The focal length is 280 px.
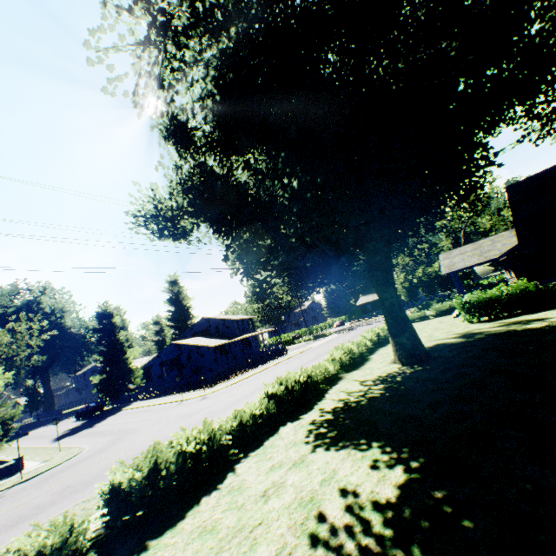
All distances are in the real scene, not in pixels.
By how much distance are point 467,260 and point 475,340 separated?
1231 cm

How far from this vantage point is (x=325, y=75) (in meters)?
16.9

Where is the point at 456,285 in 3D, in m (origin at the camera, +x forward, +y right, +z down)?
(25.66, 16.48, 0.68)

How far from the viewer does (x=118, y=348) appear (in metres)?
41.6

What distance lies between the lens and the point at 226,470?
915 centimetres

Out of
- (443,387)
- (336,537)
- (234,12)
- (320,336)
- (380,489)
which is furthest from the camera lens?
(320,336)

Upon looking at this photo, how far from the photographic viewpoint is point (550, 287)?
19438 millimetres

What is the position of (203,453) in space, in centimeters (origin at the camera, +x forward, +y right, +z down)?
(914, -244, 576)

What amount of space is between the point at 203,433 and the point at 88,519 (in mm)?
3933

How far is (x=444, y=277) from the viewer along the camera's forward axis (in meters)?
43.4

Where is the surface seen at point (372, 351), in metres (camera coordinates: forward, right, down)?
(23.27, 7.89, 6.14)

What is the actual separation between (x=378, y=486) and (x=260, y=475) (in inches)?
142

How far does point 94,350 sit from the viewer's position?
6575cm

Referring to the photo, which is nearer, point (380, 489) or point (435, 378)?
point (380, 489)

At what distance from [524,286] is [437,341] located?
855 centimetres

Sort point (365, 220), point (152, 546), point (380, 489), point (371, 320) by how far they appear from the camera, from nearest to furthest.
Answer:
point (380, 489) → point (152, 546) → point (365, 220) → point (371, 320)

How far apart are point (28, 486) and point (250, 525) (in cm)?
1503

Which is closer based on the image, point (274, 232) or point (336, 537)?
point (336, 537)

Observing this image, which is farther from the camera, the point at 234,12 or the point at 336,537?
the point at 234,12

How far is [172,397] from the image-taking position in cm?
3131

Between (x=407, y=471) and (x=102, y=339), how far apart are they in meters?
46.8

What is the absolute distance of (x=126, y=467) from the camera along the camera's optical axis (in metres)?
8.33

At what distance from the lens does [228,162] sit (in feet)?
38.0
